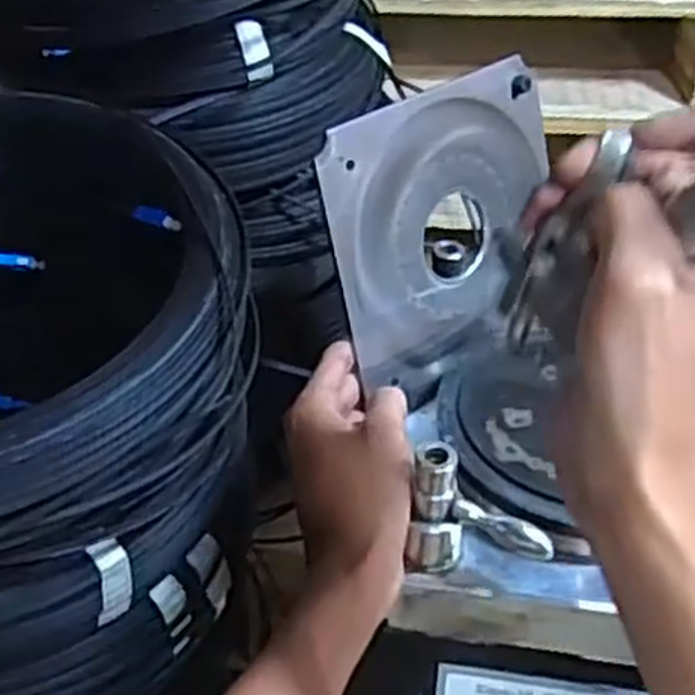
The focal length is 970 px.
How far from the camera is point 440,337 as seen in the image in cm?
57.2

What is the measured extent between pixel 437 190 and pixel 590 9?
46.1 cm

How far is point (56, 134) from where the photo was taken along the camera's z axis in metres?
0.60

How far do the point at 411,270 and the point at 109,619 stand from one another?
0.24m

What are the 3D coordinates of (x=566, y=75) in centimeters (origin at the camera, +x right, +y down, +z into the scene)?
(23.2, -28.9, 103.6)

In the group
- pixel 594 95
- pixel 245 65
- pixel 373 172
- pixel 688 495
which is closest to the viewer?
pixel 688 495

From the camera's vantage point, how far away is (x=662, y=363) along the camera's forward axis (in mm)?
313

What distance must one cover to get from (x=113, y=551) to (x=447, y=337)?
235 millimetres

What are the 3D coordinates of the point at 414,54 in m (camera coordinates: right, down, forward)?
(0.082, -0.358, 1.176)

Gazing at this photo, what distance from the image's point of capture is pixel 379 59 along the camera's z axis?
76.2cm

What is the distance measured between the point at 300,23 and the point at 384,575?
0.41 m

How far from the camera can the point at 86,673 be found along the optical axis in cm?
47.1

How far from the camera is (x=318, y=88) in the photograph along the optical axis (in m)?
0.70

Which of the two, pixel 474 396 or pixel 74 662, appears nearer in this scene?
pixel 74 662

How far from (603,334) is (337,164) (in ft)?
0.74

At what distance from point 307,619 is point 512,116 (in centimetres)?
32.1

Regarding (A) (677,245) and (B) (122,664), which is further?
(B) (122,664)

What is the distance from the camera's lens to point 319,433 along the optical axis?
19.12 inches

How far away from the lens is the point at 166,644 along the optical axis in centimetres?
49.2

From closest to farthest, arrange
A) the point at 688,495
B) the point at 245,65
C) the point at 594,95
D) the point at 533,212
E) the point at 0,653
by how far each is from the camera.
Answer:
the point at 688,495 → the point at 533,212 → the point at 0,653 → the point at 245,65 → the point at 594,95

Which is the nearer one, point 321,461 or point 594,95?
point 321,461

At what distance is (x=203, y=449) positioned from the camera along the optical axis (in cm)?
47.3

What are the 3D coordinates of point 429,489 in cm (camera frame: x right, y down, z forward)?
(3.8, 6.6, 46.6)
